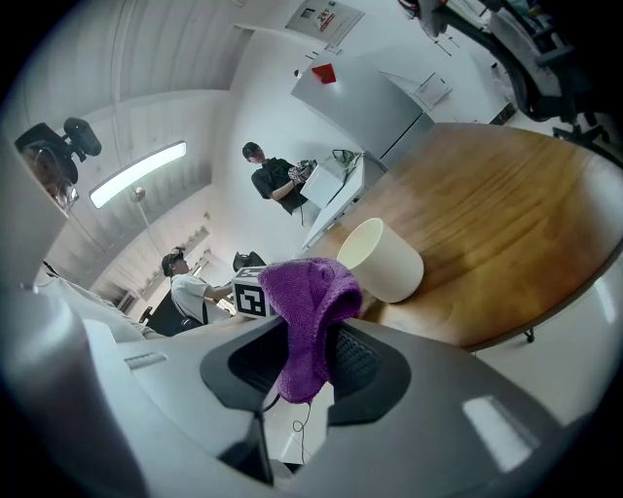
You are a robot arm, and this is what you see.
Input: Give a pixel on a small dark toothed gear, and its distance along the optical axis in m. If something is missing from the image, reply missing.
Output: missing
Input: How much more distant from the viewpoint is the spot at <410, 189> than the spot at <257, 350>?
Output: Just about 0.248 m.
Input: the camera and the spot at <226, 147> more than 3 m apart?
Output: No.
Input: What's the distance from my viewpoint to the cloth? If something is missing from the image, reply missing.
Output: Around 0.086 m.
